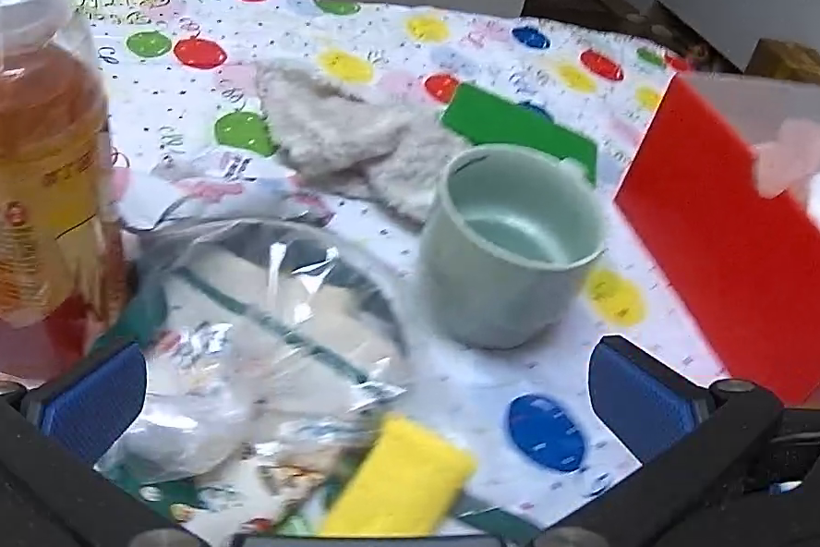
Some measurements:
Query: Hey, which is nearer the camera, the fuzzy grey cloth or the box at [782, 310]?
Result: box
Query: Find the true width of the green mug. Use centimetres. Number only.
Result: 7.5
